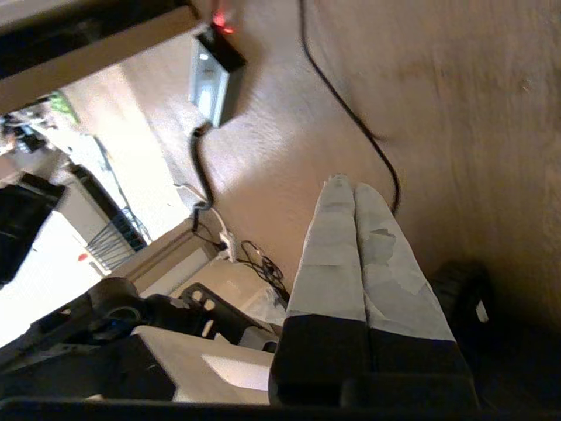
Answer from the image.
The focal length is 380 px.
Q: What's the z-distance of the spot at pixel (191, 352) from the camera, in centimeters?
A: The camera is separated from the spot at pixel (191, 352) by 35.4 cm.
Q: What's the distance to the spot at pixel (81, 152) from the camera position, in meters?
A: Measured from the camera, the spot at pixel (81, 152) is 2.866 m away.
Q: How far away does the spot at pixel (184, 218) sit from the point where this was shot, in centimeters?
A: The range from the camera to the spot at pixel (184, 218) is 185.5 cm.
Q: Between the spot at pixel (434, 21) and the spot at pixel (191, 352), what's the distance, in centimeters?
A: In the real scene, the spot at pixel (434, 21) and the spot at pixel (191, 352) are separated by 45.1 cm, point to point.
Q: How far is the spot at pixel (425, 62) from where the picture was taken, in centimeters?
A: The z-distance from the camera to the spot at pixel (425, 62) is 47.6 cm.
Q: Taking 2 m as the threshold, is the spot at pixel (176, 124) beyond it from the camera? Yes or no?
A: no
